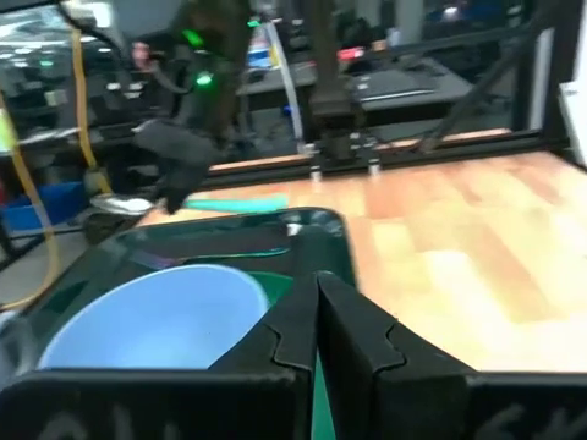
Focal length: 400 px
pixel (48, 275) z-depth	239.0 centimetres
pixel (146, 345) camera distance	31.3 centimetres
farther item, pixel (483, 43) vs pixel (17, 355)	pixel (483, 43)
